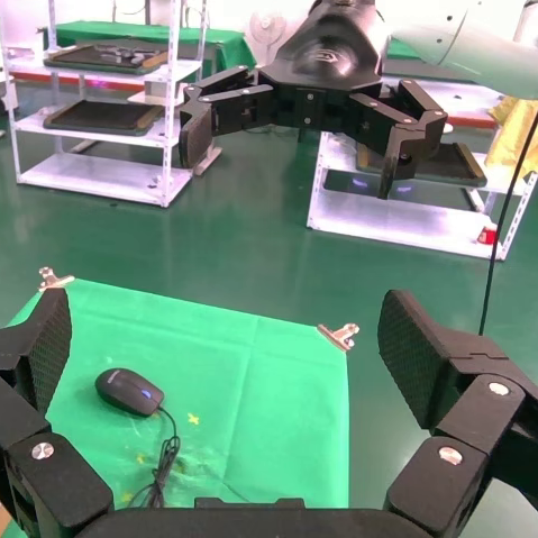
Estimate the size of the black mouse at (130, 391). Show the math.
Actual size ≈ 9.7 cm
Edges: (99, 376), (158, 406)
Apparent size = √((158 - 99)² + (406 - 376)²) = 66 px
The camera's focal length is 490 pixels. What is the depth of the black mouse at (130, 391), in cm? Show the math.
Depth = focal length · actual size / apparent size = 490 · 9.7 / 66 = 72.0 cm
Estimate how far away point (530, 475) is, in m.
0.099
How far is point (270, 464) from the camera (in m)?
0.649
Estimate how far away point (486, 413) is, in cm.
9.6
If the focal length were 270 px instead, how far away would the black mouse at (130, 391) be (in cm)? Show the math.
Depth = focal length · actual size / apparent size = 270 · 9.7 / 66 = 39.7 cm
